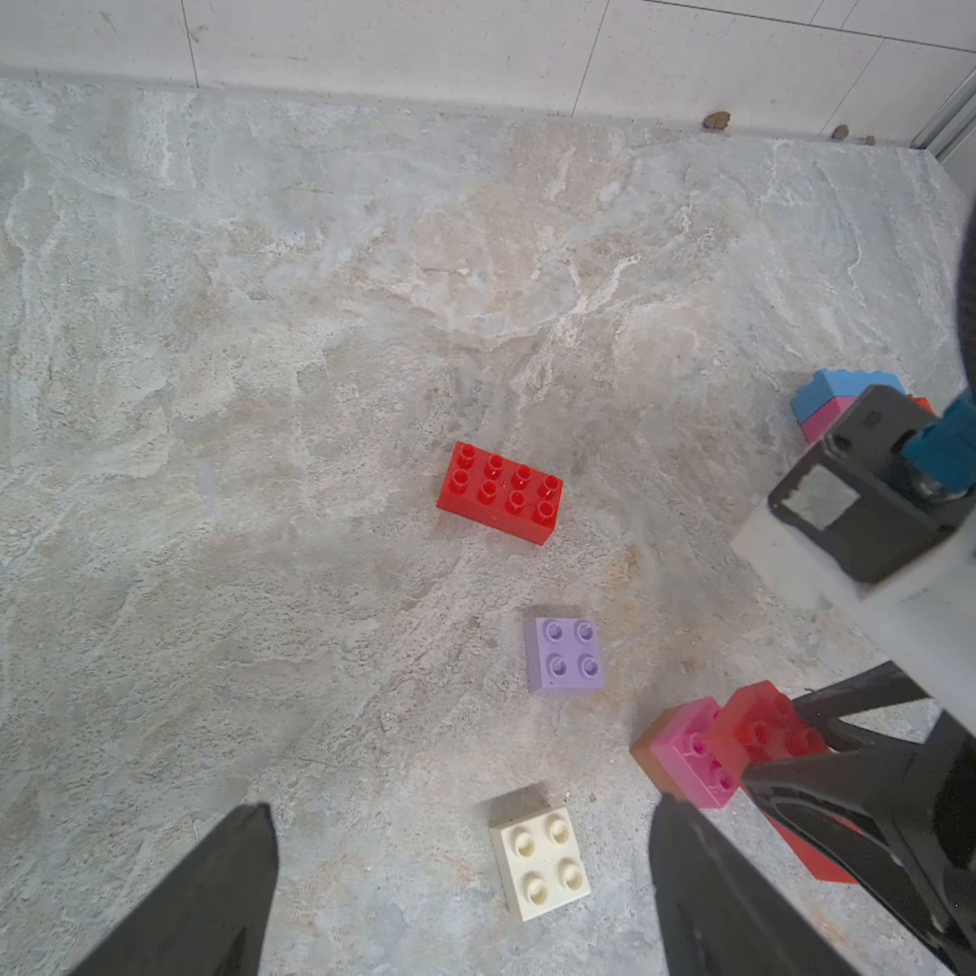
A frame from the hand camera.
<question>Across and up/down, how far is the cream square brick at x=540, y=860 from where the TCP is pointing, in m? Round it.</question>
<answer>right by 0.03 and down by 0.13</answer>
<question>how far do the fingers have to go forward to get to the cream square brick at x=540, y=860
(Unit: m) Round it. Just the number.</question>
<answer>0.08</answer>
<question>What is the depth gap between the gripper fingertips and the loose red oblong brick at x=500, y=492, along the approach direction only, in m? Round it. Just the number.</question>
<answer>0.19</answer>
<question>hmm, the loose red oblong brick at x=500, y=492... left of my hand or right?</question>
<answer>right</answer>
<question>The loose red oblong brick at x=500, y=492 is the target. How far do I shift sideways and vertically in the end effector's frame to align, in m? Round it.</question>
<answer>right by 0.02 and down by 0.03</answer>
